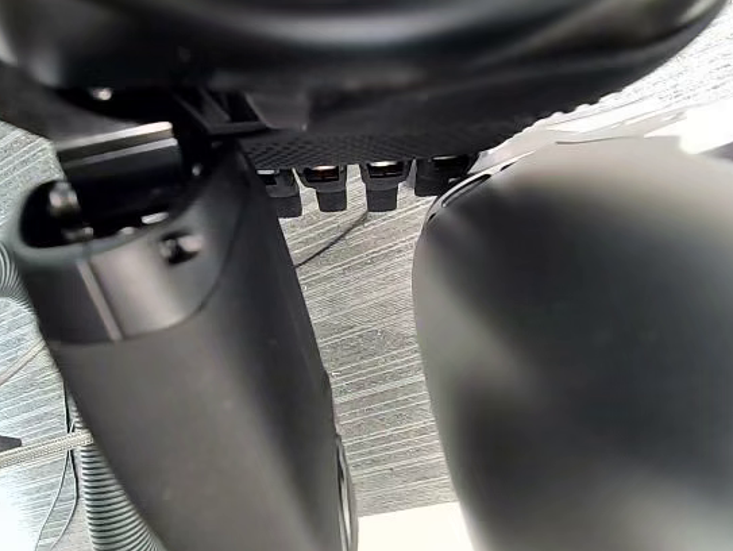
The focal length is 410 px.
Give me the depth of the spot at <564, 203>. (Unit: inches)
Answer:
Depth: 3.5 inches.
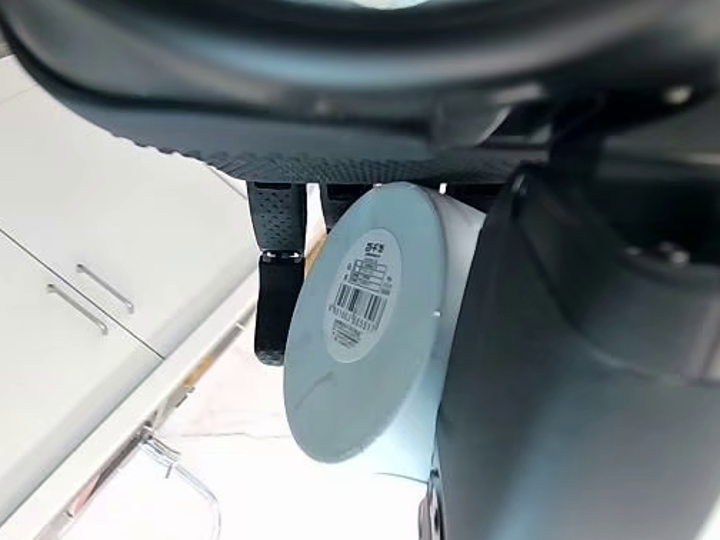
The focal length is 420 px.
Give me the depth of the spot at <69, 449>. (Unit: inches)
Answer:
Depth: 26.4 inches.
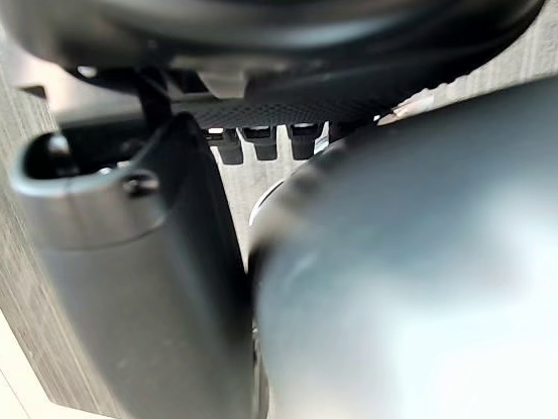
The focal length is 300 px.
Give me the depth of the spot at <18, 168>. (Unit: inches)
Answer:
Depth: 1.9 inches.
